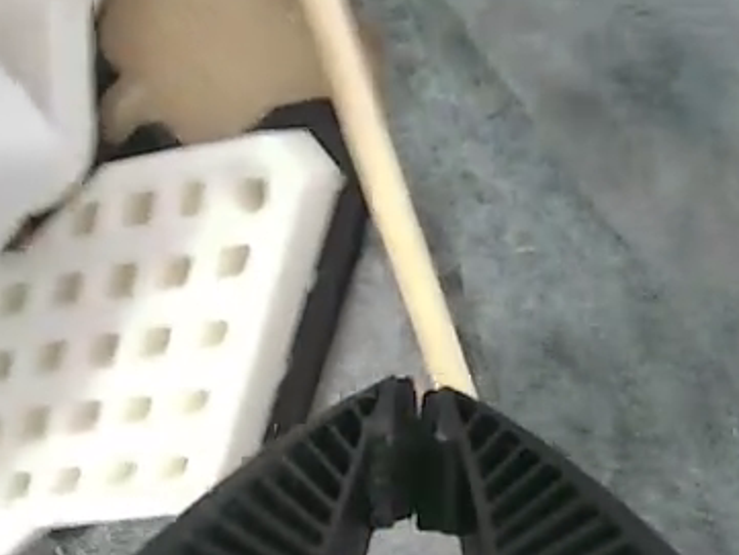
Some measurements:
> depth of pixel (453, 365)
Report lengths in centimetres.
It's roughly 13.7 cm from the lens.
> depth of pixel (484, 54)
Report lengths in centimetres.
It's roughly 13.3 cm from the lens.
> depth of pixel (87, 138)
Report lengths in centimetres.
It's roughly 13.4 cm from the lens.
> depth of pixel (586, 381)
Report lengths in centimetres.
It's roughly 13.7 cm from the lens.
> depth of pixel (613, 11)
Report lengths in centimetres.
It's roughly 12.5 cm from the lens.
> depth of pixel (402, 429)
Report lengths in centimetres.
It's roughly 12.3 cm from the lens.
